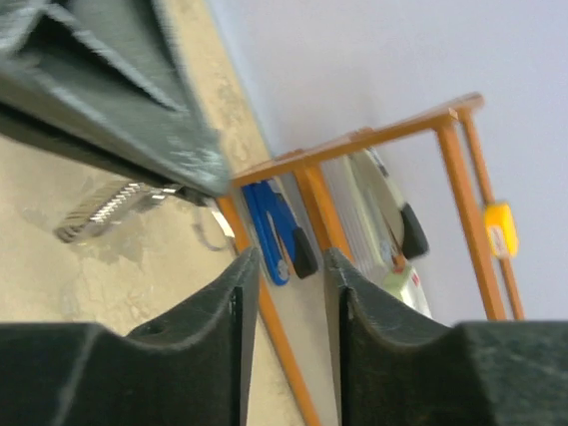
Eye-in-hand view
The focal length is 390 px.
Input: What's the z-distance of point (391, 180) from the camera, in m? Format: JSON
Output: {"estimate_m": 0.443}
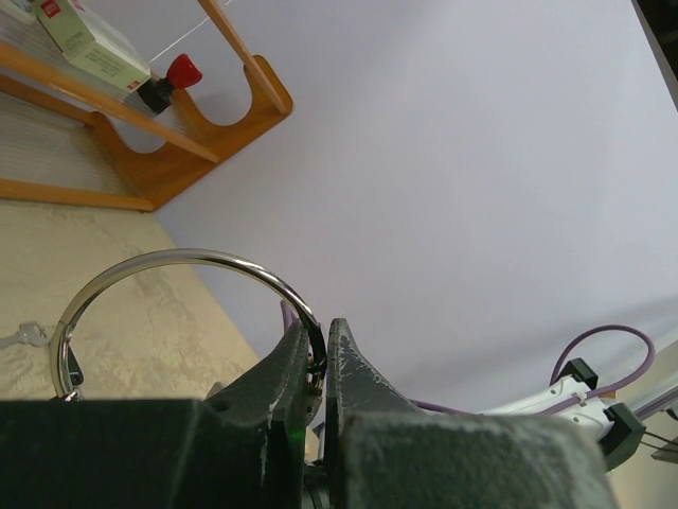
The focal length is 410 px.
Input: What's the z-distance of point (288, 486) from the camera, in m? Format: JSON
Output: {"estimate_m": 0.066}
